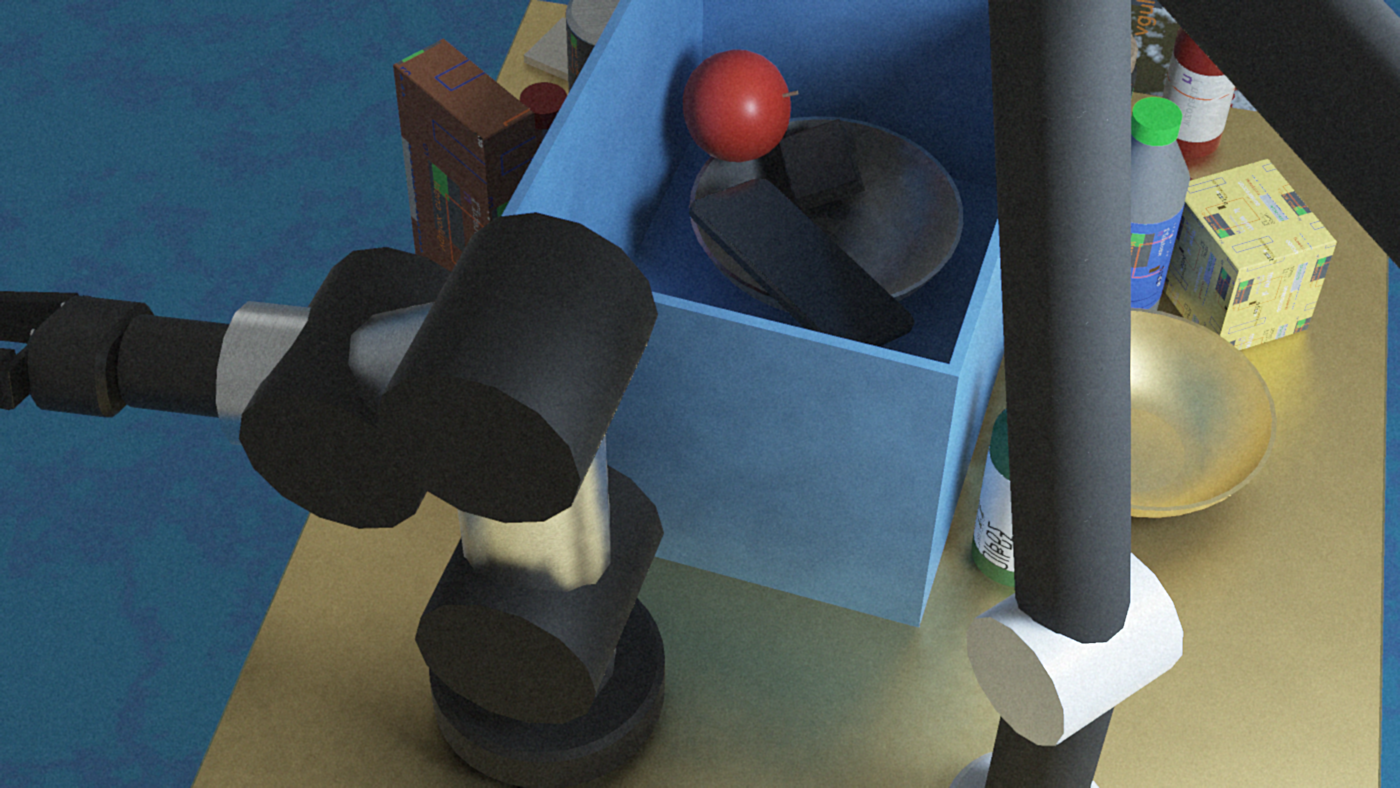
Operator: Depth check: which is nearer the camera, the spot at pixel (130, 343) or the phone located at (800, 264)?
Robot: The spot at pixel (130, 343)
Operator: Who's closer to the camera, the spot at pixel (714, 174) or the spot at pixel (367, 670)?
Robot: The spot at pixel (367, 670)
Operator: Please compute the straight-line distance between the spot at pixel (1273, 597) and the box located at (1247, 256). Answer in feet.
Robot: About 0.7 ft
